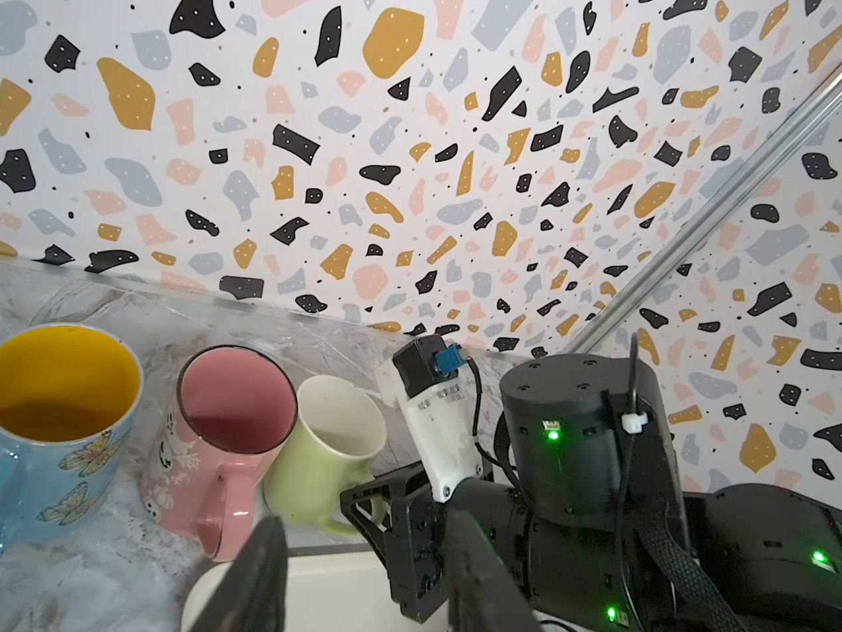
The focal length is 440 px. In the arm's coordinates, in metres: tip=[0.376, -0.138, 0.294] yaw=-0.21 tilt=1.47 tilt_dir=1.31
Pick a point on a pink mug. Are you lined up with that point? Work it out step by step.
Pink mug: pixel (233, 411)
Where the gripper would land if lowered vertically: below the image
Offset right in the image ≈ -0.008 m
Offset up in the image ≈ 0.207 m
Image right, in the arm's axes = (cos(yaw), sin(yaw)) = (cos(-0.21), sin(-0.21)) = (0.978, -0.208)
Image up, in the arm's axes = (-sin(yaw), cos(yaw)) = (0.208, 0.978)
Move = offset right · image right + offset up · image up = -0.008 · (0.978, -0.208) + 0.207 · (0.208, 0.978) = (0.035, 0.204) m
New position = tip + move = (0.376, -0.138) + (0.035, 0.204) = (0.411, 0.066) m
Length of the move = √(0.035² + 0.204²) = 0.207 m
Lined up (within 0.02 m)? 0.207 ≥ 0.02, so no
